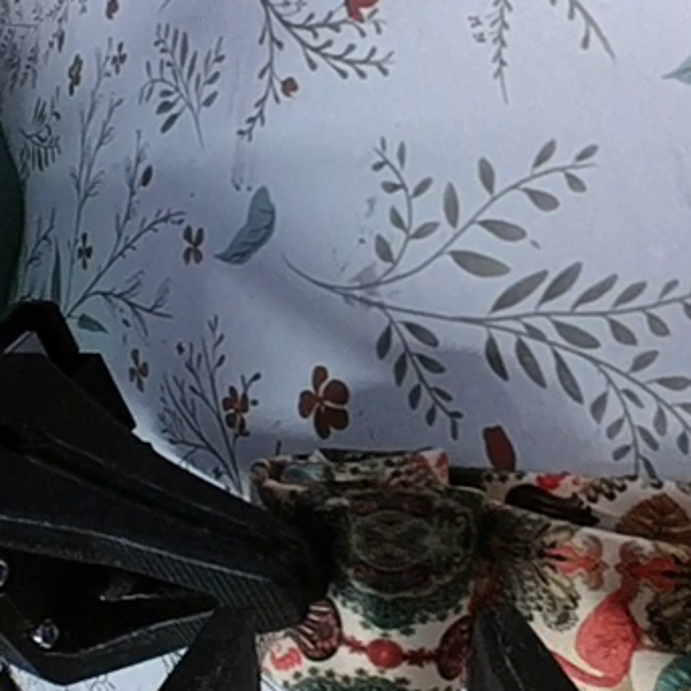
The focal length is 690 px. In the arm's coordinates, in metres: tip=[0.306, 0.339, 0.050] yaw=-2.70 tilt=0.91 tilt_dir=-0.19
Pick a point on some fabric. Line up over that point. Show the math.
Fabric: at (439, 124)
Spot straight below the gripper: (417, 609)
Error right in the image ≈ -0.014 m, after correcting for the viewing angle (in raw pixels, the point is right of the landing spot)
Error up in the image ≈ 0.084 m
Image right, in the arm's axes = (cos(yaw), sin(yaw)) = (cos(-2.70), sin(-2.70)) = (-0.904, -0.427)
Image up, in the arm's axes = (-sin(yaw), cos(yaw)) = (0.427, -0.904)
Move = error right × image right + error up × image up = -0.014 × (-0.904, -0.427) + 0.084 × (0.427, -0.904) = (0.049, -0.070) m
New position = tip + move = (0.306, 0.339) + (0.049, -0.070) = (0.355, 0.269) m
Distance to move = √(0.049² + (-0.070)²) = 0.085 m
Lined up before the move (within 0.02 m)? 0.085 ≥ 0.02, so no
